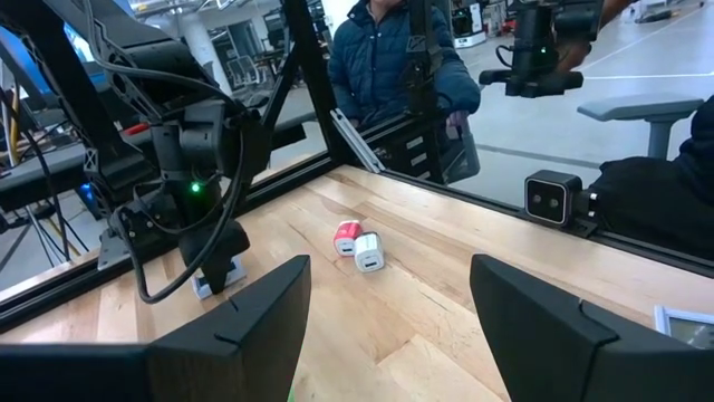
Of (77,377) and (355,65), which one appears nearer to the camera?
(77,377)

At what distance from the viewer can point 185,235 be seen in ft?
1.219

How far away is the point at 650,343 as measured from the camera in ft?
0.189

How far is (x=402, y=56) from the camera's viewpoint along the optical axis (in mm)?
1245

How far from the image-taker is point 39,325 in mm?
473

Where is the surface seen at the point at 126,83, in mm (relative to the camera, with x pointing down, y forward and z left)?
(-111, 328, 214)

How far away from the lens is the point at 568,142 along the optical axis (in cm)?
217.0

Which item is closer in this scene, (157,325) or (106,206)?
(157,325)

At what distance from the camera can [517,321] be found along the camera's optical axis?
81 millimetres

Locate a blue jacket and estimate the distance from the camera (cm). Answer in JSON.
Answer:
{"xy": [391, 56], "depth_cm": 126.9}

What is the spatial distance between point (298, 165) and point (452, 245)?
39.3 cm

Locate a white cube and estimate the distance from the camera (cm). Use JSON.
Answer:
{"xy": [359, 245], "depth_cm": 39.1}

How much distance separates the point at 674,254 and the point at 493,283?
0.312 metres

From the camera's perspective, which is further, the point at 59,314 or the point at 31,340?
the point at 59,314

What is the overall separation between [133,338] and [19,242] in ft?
13.206

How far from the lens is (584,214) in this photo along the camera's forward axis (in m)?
0.347

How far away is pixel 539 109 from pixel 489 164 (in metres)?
0.956

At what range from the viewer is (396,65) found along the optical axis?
4.145ft

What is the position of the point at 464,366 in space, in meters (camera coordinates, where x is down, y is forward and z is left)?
(0.118, 0.261, -0.076)
